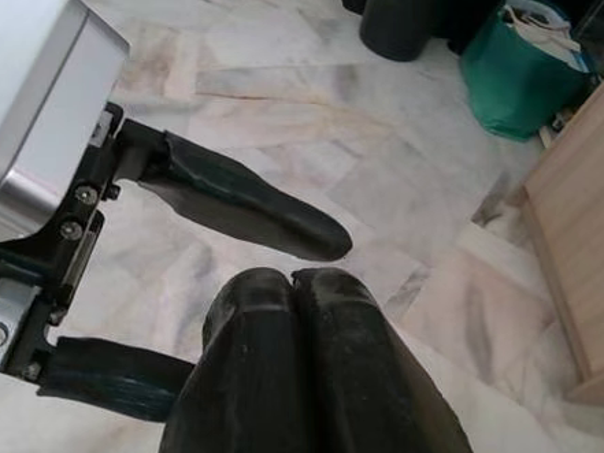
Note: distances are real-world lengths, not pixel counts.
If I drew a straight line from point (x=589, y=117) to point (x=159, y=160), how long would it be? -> approximately 128.3 cm
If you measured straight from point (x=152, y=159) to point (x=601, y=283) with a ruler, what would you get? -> approximately 115.3 cm
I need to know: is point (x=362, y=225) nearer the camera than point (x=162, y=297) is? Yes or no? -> no
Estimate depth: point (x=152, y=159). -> approximately 16.5 cm
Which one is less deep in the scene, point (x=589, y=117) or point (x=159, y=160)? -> point (x=159, y=160)
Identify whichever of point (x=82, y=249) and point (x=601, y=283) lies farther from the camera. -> point (x=601, y=283)
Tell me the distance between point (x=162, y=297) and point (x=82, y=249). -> approximately 92.2 cm
